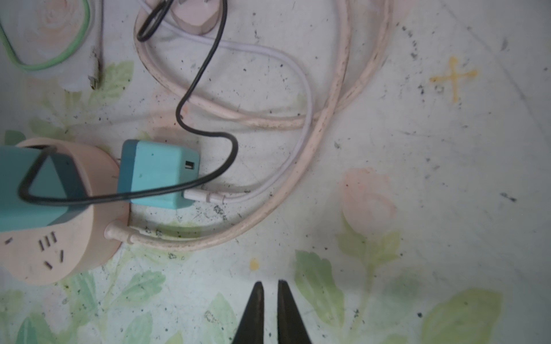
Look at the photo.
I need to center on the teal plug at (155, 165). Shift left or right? left
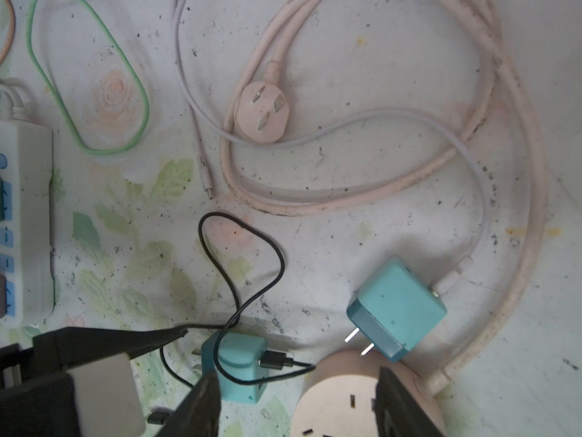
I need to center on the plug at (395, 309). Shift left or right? right
